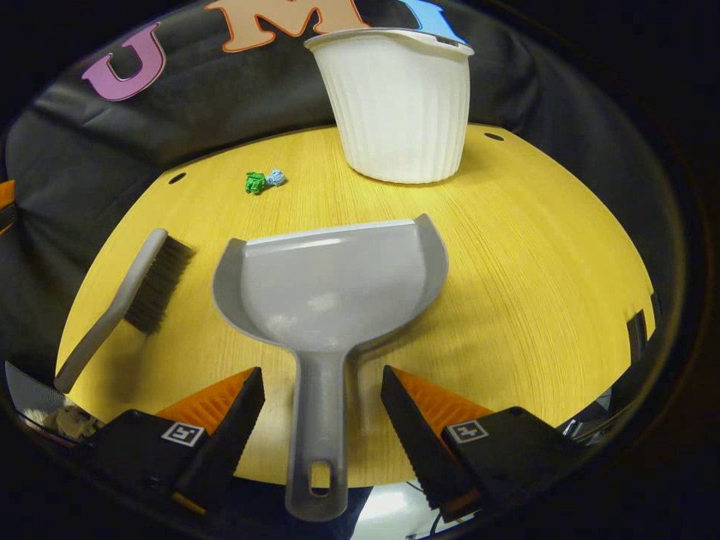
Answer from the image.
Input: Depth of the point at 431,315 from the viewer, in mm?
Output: Roughly 190 millimeters.
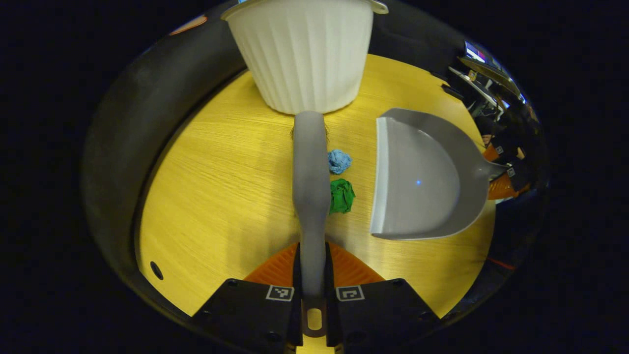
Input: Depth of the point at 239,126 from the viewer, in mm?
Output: Roughly 221 millimeters.
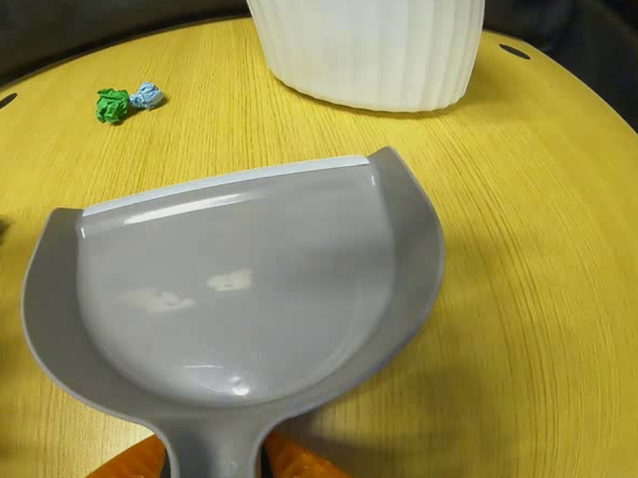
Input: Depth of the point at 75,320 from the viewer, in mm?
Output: Roughly 142 millimeters.
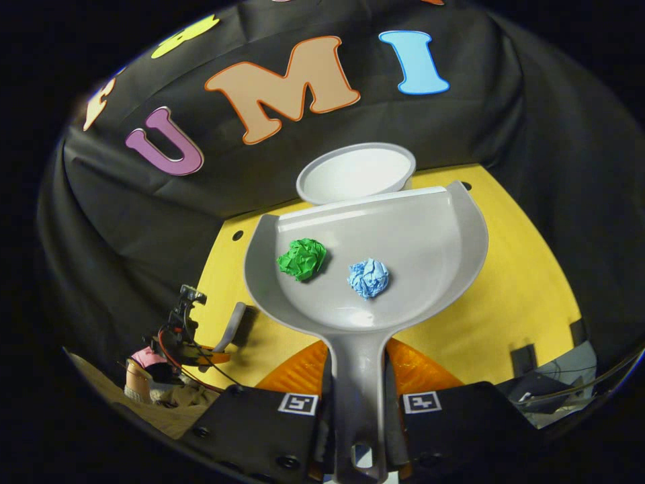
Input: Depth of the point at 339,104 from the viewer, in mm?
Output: Roughly 386 millimeters.
